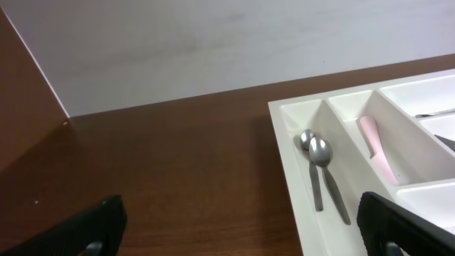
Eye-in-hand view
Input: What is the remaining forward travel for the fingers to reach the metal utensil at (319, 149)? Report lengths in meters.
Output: 0.219 meters
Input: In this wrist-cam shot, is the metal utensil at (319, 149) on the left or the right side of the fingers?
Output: right
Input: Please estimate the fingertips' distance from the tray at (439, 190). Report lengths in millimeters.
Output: 226 millimeters
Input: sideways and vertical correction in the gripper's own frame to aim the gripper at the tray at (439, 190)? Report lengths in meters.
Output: 0.181 meters to the right and 0.086 meters down
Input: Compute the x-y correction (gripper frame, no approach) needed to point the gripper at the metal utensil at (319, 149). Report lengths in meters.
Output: 0.105 meters to the right and 0.116 meters down
